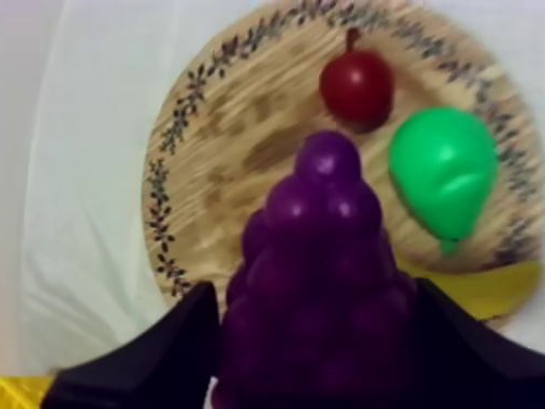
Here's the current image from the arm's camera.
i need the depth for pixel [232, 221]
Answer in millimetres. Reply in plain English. It's roughly 344 mm from the lens.
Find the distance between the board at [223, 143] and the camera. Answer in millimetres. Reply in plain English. About 345 mm from the camera.
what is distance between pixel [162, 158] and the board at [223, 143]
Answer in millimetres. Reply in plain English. I'd say 60 mm.
